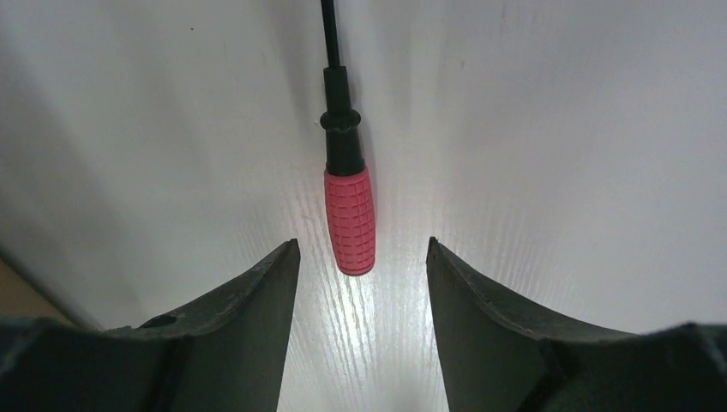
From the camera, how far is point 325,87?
about 14.4 centimetres
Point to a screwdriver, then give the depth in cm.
349,219, 16.2 centimetres
